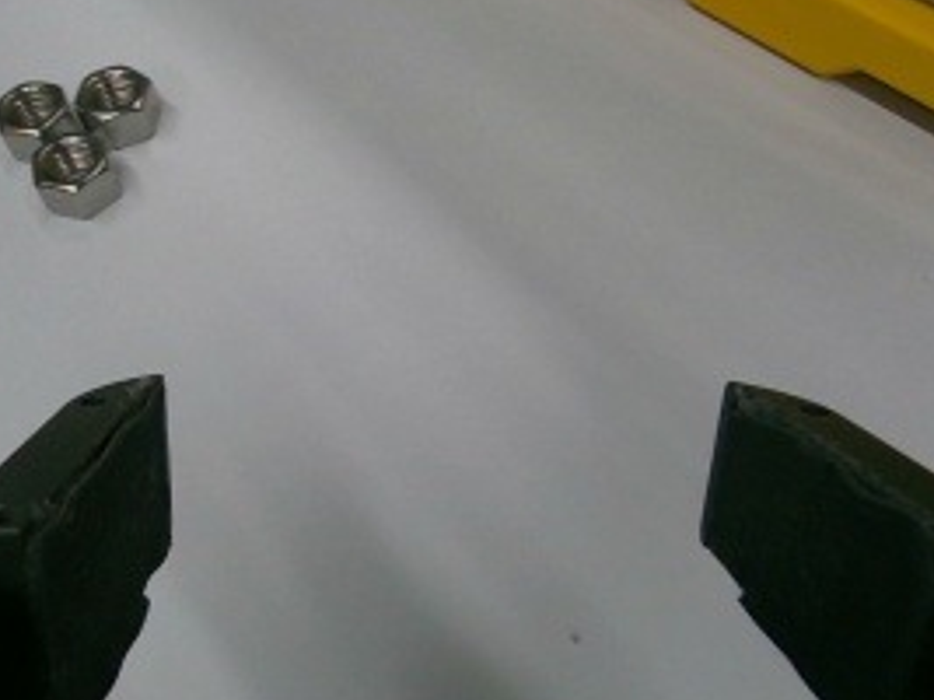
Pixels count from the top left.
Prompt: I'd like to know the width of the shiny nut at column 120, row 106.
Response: 2.3cm

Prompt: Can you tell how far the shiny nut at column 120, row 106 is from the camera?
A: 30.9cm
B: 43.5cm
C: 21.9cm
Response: C

